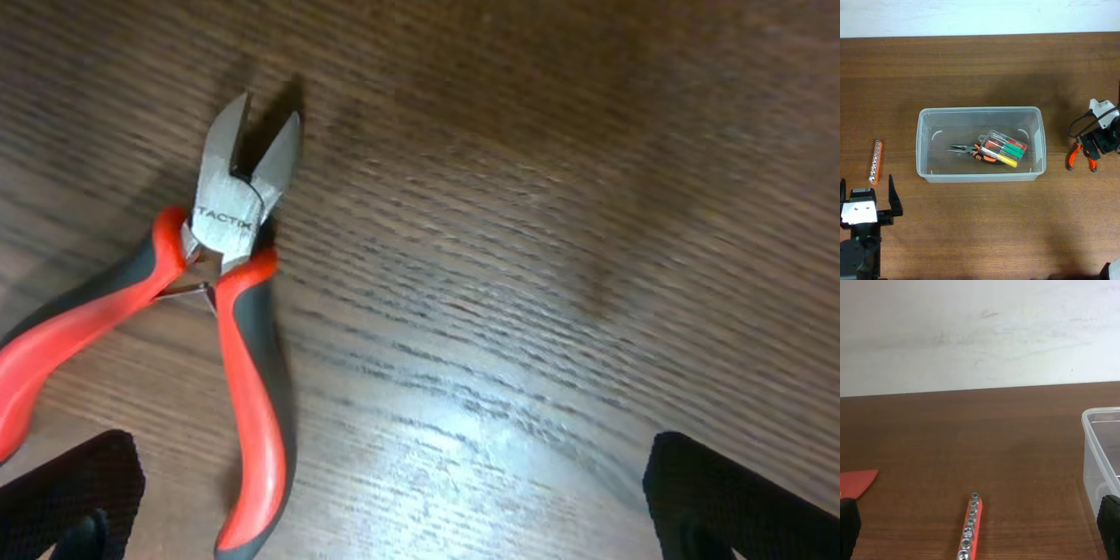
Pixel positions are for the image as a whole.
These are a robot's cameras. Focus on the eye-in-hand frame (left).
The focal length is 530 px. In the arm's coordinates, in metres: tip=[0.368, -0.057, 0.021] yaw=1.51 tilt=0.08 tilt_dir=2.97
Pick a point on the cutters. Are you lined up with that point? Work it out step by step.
Cutters: pixel (222, 293)
Going straight down, the gripper lands at: (388, 375)
Error right in the picture: about -0.033 m
Error up in the picture: about 0.025 m
Picture right, in the arm's axes = (cos(yaw), sin(yaw)) = (cos(1.51), sin(1.51)) = (0.061, 0.998)
Picture up, in the arm's axes = (-sin(yaw), cos(yaw)) = (-0.998, 0.061)
Move = error right * picture right + error up * picture up = -0.033 * (0.061, 0.998) + 0.025 * (-0.998, 0.061) = (-0.027, -0.031) m
Target = tip + move = (0.368, -0.057) + (-0.027, -0.031) = (0.341, -0.088) m
Length of the move = sqrt((-0.027)^2 + (-0.031)^2) = 0.041 m
Lined up (within 0.02 m)? 0.041 >= 0.02, so no
